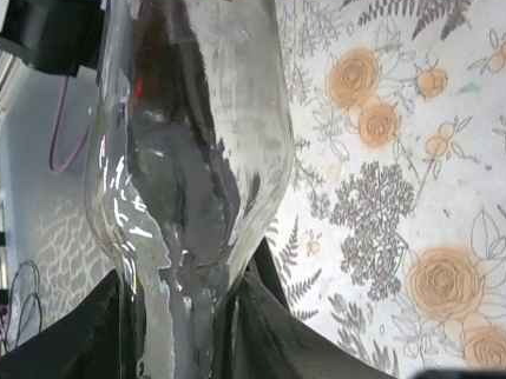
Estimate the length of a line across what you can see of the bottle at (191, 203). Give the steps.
Physical size ~ 4.6 cm
Endpoints: (86, 190), (273, 213)
Apparent size = sqrt((273 - 86)**2 + (213 - 190)**2) = 188 px
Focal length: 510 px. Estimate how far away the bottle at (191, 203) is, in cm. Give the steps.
Depth = focal length * physical size / apparent size = 510 * 4.6 / 188 = 12.5 cm
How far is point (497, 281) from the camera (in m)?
0.257
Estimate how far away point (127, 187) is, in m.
0.117
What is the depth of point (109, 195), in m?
0.119
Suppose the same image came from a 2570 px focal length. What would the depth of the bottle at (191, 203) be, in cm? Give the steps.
Depth = focal length * physical size / apparent size = 2570 * 4.6 / 188 = 62.9 cm
